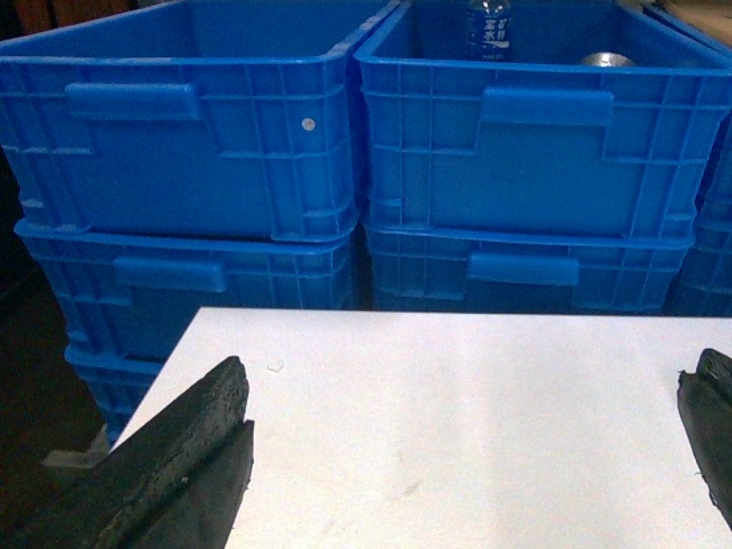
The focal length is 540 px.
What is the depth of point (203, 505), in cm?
8.3
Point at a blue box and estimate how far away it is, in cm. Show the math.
Position in the image: (538, 144)
Edge pixels: (369, 109), (718, 123)
Apparent size = √((718 − 369)² + (123 − 109)²) = 349 px
True size ≈ 28.9 cm
Depth = focal length × true size / apparent size = 540 × 28.9 / 349 = 44.7 cm
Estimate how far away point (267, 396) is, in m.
0.404
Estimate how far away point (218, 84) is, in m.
0.411
